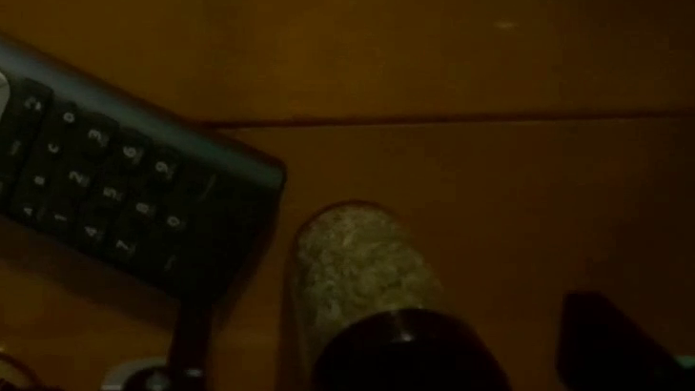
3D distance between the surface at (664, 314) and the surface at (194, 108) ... 18 cm
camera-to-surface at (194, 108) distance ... 22 cm
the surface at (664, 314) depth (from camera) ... 27 cm
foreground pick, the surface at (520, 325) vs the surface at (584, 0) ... the surface at (584, 0)
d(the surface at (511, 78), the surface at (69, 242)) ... 15 cm
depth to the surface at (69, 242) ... 20 cm
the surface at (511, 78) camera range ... 23 cm
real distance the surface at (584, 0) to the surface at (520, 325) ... 11 cm
